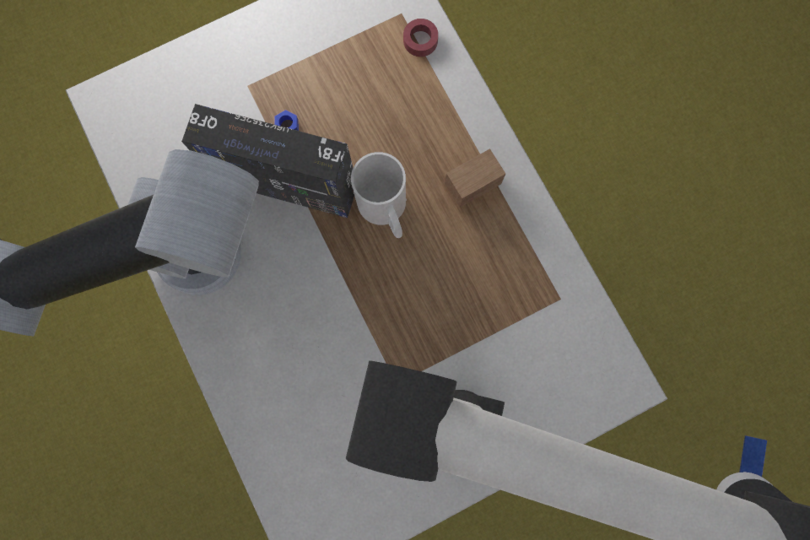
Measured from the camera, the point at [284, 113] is 997 mm away.
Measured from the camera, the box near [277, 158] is 825 mm away.
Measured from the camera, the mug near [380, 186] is 989 mm away.
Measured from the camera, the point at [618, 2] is 1866 mm away.
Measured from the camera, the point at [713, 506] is 470 mm away.
